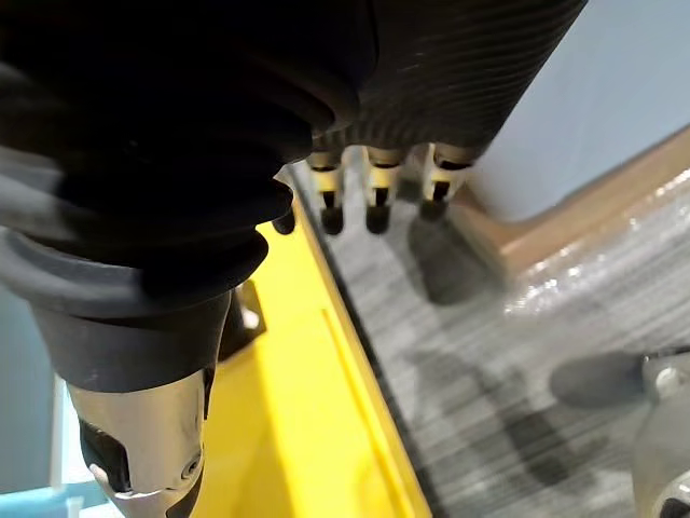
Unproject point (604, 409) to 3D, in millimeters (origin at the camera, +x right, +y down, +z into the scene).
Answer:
(374, 192, 463)

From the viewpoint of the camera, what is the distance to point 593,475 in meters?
0.45

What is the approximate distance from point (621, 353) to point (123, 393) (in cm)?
61.2

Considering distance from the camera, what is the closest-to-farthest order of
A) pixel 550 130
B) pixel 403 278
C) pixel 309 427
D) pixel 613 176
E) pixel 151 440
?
pixel 151 440 → pixel 550 130 → pixel 613 176 → pixel 309 427 → pixel 403 278

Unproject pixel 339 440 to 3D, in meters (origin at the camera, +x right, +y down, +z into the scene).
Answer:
(-0.001, 0.219, 0.429)

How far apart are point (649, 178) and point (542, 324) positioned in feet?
0.80

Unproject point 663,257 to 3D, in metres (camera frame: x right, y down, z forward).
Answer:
(0.474, -0.025, 0.476)

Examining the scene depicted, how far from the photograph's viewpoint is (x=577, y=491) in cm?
45.3

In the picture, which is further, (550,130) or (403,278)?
(403,278)

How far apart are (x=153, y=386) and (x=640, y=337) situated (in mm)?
618

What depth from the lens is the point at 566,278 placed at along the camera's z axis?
52.9cm

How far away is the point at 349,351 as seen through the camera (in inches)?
18.52

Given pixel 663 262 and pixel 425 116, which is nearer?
pixel 425 116

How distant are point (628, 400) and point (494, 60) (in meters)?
0.58

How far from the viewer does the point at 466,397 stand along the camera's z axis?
1.814 feet

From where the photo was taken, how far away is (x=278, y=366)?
1.666ft

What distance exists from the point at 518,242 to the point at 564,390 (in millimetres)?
251

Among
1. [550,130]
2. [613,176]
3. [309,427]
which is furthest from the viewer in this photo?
[309,427]

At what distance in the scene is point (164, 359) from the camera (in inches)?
2.42

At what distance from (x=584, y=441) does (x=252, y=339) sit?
510 millimetres

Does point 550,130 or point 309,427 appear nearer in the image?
point 550,130

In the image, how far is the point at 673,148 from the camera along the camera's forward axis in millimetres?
362

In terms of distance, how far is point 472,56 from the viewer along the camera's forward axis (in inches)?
2.50
